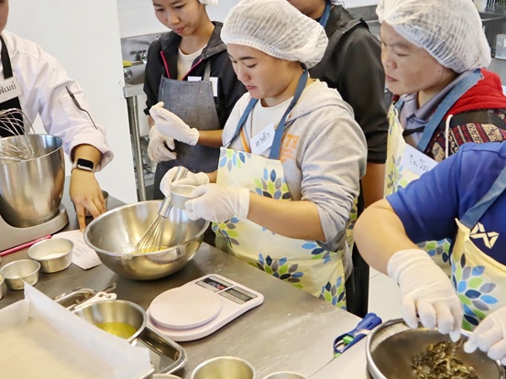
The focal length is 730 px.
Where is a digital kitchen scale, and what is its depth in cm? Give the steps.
Position in the image: (200, 307)
Endpoints: (148, 321), (258, 292)
Size in the image = sqrt((258 - 148)^2 + (321 - 292)^2) = 114 px
Physical size: about 23.9 cm
Distance = focal length * physical size / size in the image = 730 * 23.9 / 114 = 153.0 cm
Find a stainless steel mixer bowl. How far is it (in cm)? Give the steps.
Position in the image: (131, 231)
Endpoints: (84, 239), (201, 241)
Size in the image = sqrt((201 - 84)^2 + (241 - 239)^2) = 117 px
Physical size: about 28.4 cm
Distance = focal length * physical size / size in the image = 730 * 28.4 / 117 = 177.2 cm
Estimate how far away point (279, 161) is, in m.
1.788
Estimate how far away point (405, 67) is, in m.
1.755
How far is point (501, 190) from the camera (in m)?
1.393
